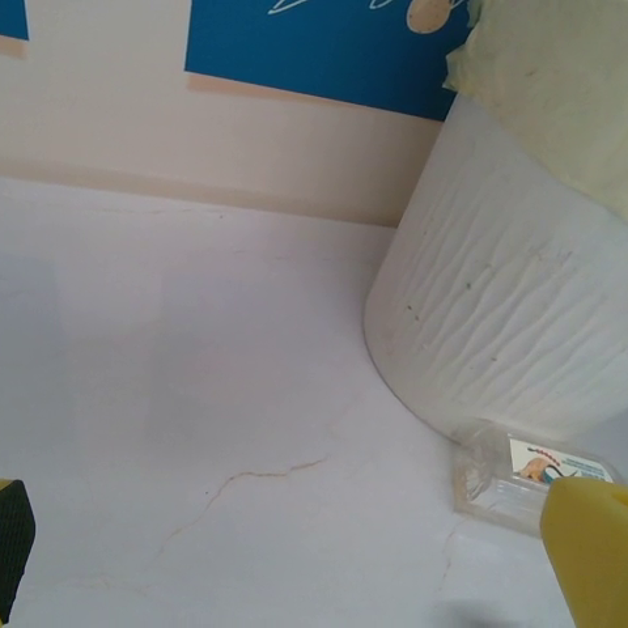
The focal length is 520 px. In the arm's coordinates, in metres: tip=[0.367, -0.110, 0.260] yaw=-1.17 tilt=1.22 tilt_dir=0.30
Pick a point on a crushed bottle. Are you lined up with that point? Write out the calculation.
Crushed bottle: pixel (512, 471)
Where the gripper would land if lowered vertically: below the image
Error right in the image ≈ 0.204 m
Error up in the image ≈ 0.117 m
Image right, in the arm's axes = (cos(yaw), sin(yaw)) = (cos(-1.17), sin(-1.17)) = (0.390, -0.921)
Image up, in the arm's axes = (-sin(yaw), cos(yaw)) = (0.921, 0.390)
Move = error right × image right + error up × image up = 0.204 × (0.390, -0.921) + 0.117 × (0.921, 0.390) = (0.187, -0.142) m
Target = tip + move = (0.367, -0.110) + (0.187, -0.142) = (0.554, -0.252) m
Distance to move = √(0.187² + (-0.142)²) = 0.235 m
Lined up (within 0.02 m)? 0.235 ≥ 0.02, so no
